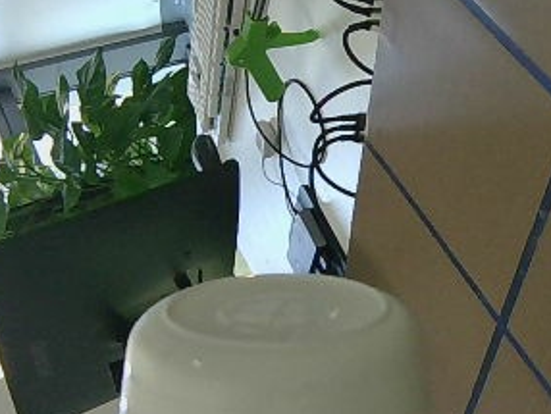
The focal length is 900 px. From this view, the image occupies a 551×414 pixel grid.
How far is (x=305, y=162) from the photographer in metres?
1.243

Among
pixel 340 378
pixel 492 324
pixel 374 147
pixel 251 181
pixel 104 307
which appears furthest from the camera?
pixel 251 181

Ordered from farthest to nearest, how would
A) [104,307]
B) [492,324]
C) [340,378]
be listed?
[104,307] > [492,324] > [340,378]

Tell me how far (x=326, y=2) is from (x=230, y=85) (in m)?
0.439

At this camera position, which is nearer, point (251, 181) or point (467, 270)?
point (467, 270)

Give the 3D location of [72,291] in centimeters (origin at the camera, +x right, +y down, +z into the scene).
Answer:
(-23.8, 9.9, 110.4)

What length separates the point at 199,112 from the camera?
1591 mm

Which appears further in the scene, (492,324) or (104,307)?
(104,307)

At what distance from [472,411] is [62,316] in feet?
1.743

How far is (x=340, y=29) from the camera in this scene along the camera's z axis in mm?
1024

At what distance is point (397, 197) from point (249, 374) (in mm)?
682

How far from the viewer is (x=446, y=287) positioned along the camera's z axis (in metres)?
0.814

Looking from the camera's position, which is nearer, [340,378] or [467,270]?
[340,378]

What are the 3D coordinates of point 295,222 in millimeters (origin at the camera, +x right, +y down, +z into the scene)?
(30, 22, 1301)

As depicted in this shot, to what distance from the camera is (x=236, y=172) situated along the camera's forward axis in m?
1.083

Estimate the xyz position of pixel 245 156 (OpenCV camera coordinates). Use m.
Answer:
(-0.049, -0.083, 1.496)

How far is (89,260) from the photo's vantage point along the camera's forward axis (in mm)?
1076

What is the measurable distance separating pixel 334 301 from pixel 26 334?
98.3cm

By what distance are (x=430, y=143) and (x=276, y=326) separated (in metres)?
0.581

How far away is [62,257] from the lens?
104.7 centimetres

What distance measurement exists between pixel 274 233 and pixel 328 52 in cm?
46.8

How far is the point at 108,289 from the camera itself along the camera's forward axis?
3.732 ft

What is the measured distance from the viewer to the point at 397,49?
29.77 inches
